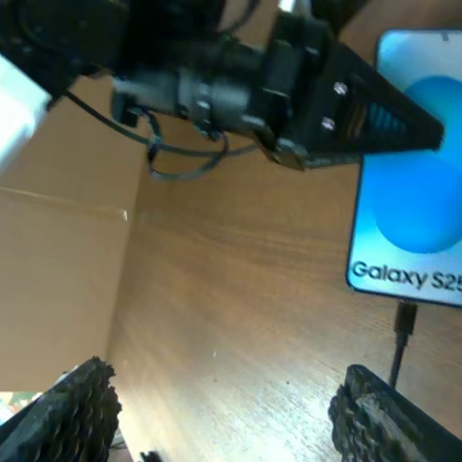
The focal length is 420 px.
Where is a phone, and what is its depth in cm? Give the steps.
Location: (427, 190)
Edge pixels: (413, 299), (449, 31)
Size in pixels = √((449 - 413)² + (299 - 31)²) = 270 px
Physical size ≈ 15.7 cm
Depth = focal length · physical size / size in pixels = 420 · 15.7 / 270 = 24.4 cm
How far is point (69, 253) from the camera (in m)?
0.870
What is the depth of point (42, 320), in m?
0.860
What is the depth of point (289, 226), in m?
0.410
